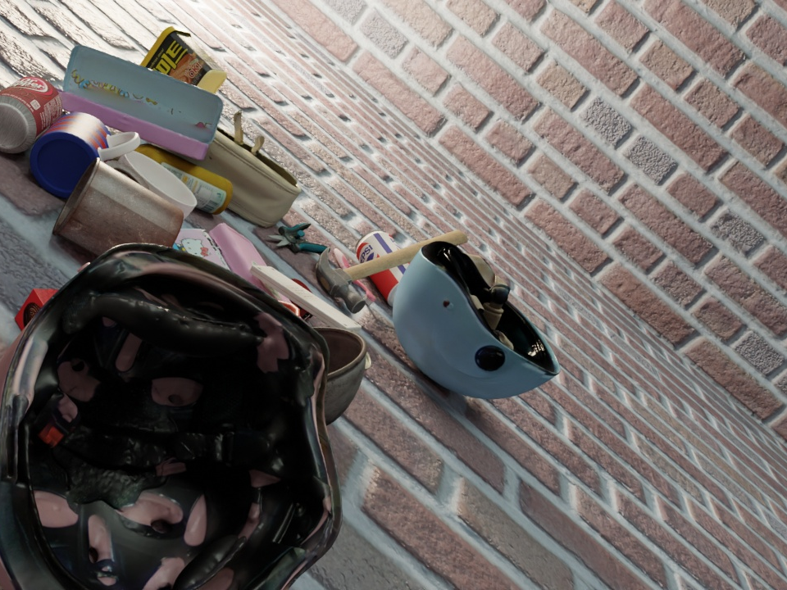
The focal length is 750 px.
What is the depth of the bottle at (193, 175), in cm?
99.5
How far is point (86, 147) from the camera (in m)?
0.801
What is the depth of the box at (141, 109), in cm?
98.6
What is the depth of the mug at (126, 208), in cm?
78.9
